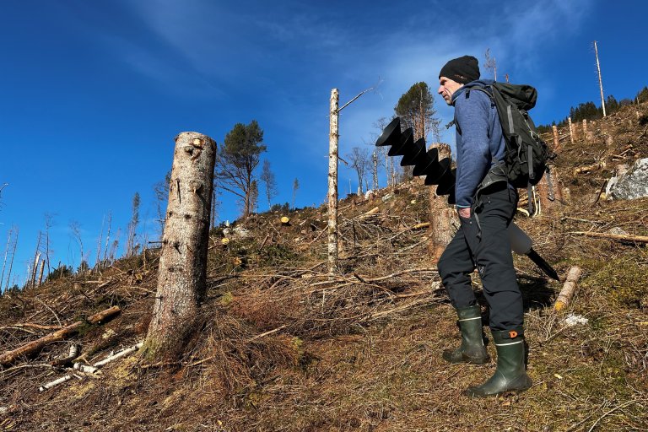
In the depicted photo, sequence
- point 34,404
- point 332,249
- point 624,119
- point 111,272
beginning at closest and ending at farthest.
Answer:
point 34,404 → point 332,249 → point 111,272 → point 624,119

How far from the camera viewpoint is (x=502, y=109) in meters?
2.46

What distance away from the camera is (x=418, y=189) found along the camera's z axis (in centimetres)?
1391

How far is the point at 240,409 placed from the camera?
2.83 m

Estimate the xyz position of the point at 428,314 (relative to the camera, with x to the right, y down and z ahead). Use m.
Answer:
(1.13, 1.07, 3.93)

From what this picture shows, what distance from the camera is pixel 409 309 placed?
13.6 ft

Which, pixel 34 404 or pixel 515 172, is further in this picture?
pixel 34 404

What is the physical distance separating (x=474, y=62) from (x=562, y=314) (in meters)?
2.23

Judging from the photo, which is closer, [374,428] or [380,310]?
[374,428]

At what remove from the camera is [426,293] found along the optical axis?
4.34 metres

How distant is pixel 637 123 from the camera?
18078mm

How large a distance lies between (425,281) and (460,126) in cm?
277

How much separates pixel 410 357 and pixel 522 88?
227cm

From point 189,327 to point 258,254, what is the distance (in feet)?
14.7

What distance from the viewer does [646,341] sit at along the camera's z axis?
2393 mm

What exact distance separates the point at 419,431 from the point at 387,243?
5.64 meters

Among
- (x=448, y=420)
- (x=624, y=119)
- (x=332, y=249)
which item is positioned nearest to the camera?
(x=448, y=420)

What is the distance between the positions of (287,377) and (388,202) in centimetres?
1162

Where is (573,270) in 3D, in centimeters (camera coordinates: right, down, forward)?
(260, 57, 377)

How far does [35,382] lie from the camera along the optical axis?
13.5 ft

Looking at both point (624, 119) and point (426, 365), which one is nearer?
point (426, 365)

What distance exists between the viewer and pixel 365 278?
15.9ft

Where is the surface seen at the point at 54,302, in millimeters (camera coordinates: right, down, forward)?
(-4782, 1534, 6430)
